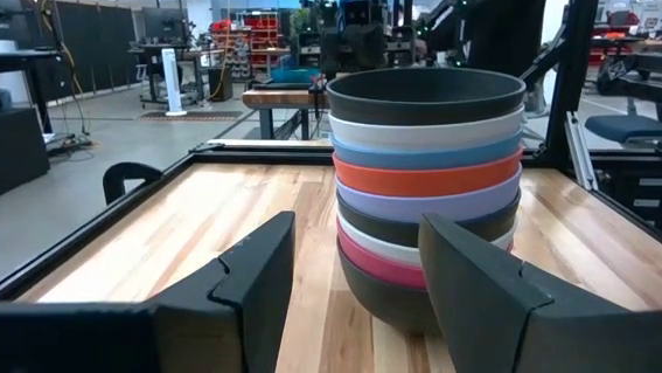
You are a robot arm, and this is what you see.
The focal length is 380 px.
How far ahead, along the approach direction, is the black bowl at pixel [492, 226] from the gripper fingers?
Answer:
Approx. 12.6 centimeters
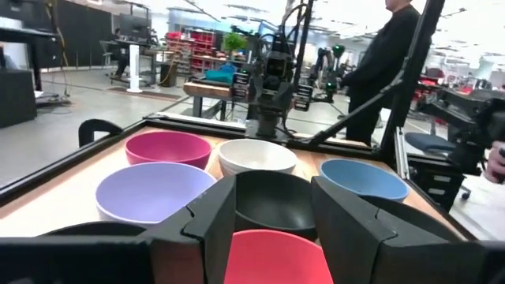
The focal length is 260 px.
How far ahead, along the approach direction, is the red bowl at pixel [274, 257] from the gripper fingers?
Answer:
Approx. 11.3 centimeters
